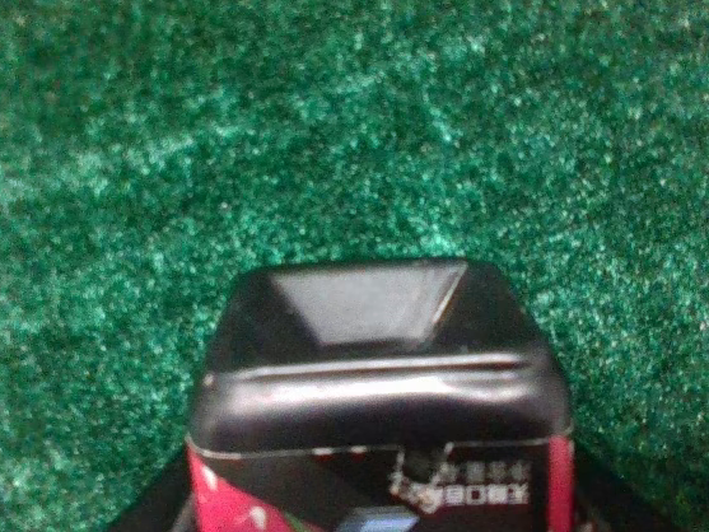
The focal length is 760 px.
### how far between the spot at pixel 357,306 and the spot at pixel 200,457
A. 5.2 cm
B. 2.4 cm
B. 2.4 cm

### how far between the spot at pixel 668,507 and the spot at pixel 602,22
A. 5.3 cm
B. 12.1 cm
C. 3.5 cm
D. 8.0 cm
D. 8.0 cm

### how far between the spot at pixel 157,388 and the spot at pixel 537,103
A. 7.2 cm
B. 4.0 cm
A. 7.2 cm

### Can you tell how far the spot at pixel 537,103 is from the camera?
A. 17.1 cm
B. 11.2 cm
B. 11.2 cm

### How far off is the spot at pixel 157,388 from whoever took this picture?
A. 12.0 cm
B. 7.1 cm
A. 12.0 cm

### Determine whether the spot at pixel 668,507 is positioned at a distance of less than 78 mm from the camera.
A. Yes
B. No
B. No

